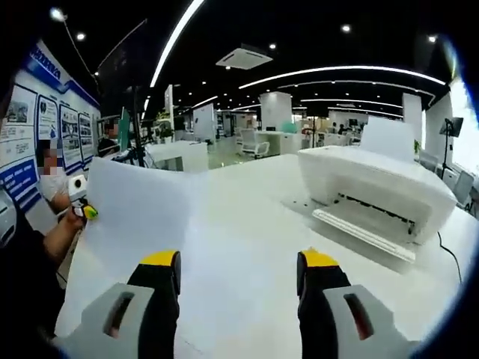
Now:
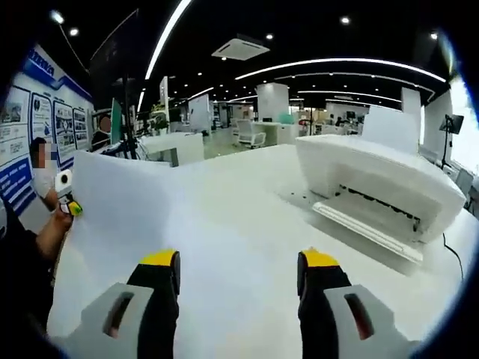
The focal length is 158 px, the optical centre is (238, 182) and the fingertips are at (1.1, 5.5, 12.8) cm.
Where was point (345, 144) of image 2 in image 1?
[345, 157]
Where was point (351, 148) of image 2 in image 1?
[350, 161]
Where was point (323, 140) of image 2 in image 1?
[324, 153]
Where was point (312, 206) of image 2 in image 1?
[312, 212]
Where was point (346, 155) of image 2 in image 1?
[345, 167]
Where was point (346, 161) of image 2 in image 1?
[345, 172]
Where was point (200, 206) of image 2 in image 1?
[209, 212]
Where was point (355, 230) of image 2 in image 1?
[352, 234]
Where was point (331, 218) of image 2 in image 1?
[330, 223]
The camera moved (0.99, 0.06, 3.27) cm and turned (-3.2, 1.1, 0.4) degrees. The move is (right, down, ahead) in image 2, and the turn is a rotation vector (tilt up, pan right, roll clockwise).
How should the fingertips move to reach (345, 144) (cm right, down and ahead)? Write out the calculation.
Same point in image 1: (345, 157)
Lens distortion: too large to triangulate
Estimated depth ~ 24.4 cm
Right of the camera ~ 20.3 cm
Down from the camera ~ -7.1 cm
From the fingertips = (right, down, depth) - fingertips = (20.3, -7.1, 24.4) - (1.1, 5.5, 12.8) = (19.2, -12.6, 11.6) cm
Between the fingers? no
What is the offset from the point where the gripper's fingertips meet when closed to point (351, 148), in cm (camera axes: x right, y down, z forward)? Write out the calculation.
Same point in image 1: (350, 161)
Lens distortion: too large to triangulate
Estimated depth ~ 22.3 cm
Right of the camera ~ 20.0 cm
Down from the camera ~ -6.0 cm
From the fingertips = (right, down, depth) - fingertips = (20.0, -6.0, 22.3) - (1.1, 5.5, 12.8) = (18.9, -11.5, 9.5) cm
Between the fingers? no
